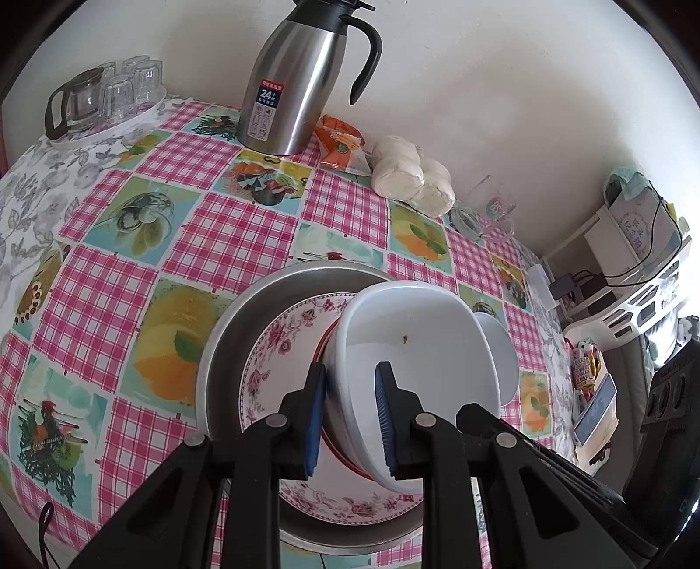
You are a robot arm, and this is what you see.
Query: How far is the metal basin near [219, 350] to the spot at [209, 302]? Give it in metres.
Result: 0.087
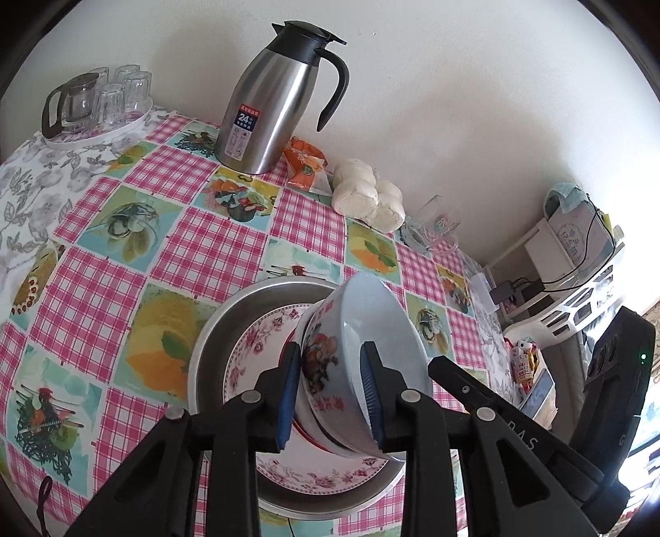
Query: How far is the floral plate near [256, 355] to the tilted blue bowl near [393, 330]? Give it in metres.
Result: 0.122
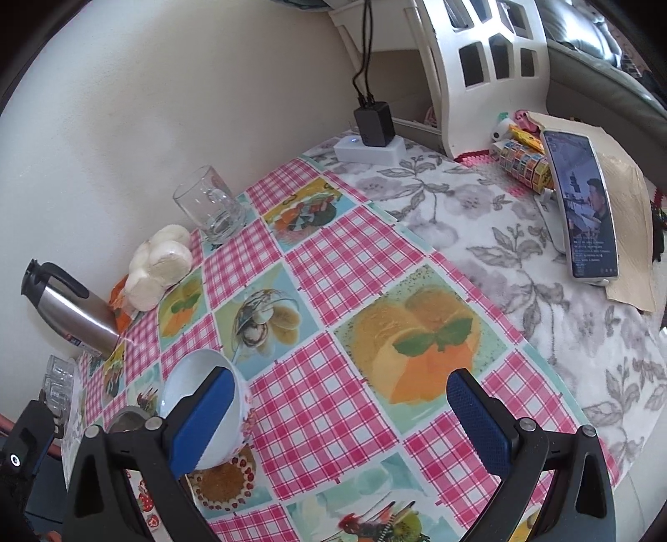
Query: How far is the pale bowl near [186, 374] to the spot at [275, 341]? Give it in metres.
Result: 0.104
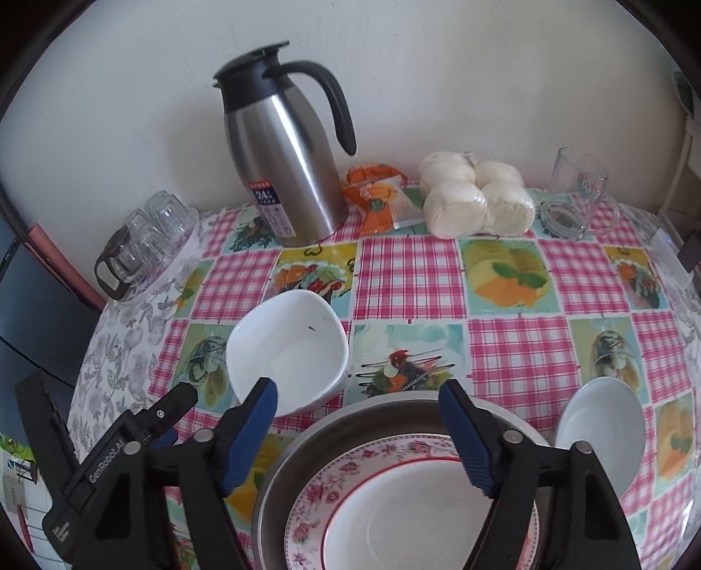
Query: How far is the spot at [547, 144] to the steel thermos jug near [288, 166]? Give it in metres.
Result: 0.432
